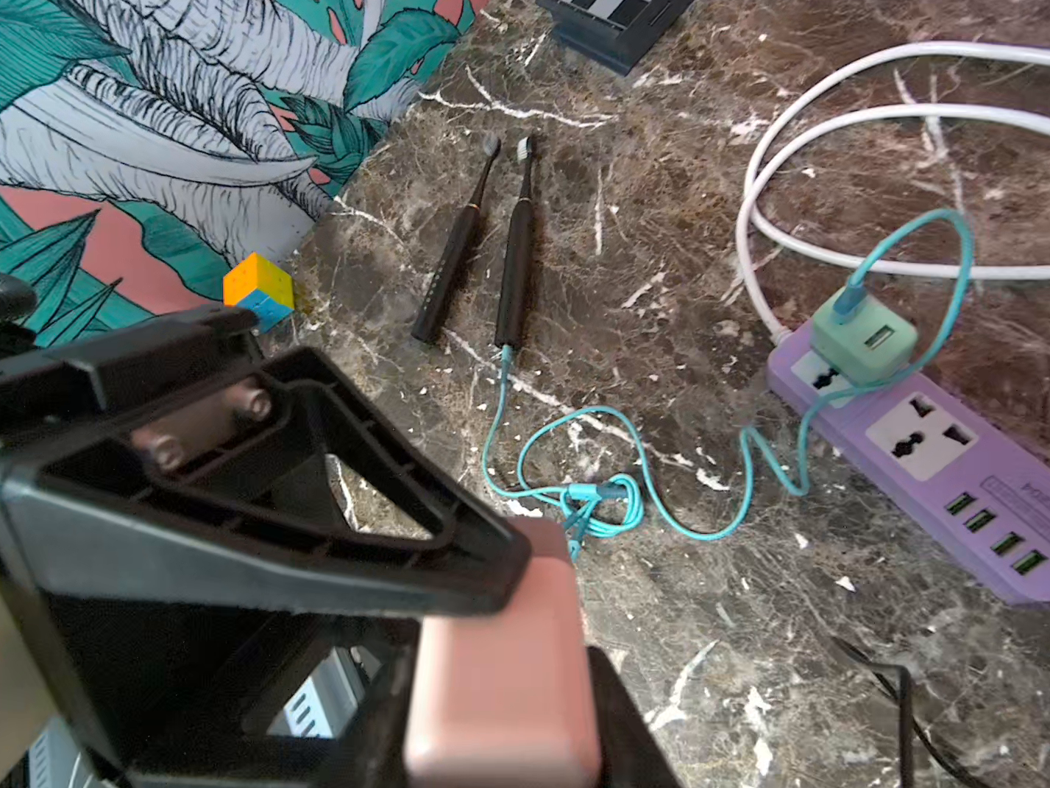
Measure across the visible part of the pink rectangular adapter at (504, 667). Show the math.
Real size: about 2.6 cm
Endpoints: (415, 667), (589, 667)
Apparent size = 589 - 415 = 174 px
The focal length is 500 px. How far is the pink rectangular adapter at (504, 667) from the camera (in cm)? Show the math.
Depth = focal length * real size / apparent size = 500 * 2.6 / 174 = 7.5 cm
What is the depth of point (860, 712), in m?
0.258
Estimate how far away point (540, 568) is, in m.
0.088
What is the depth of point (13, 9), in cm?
43.6
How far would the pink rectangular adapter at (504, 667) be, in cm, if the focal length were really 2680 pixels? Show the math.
Depth = focal length * real size / apparent size = 2680 * 2.6 / 174 = 40.0 cm
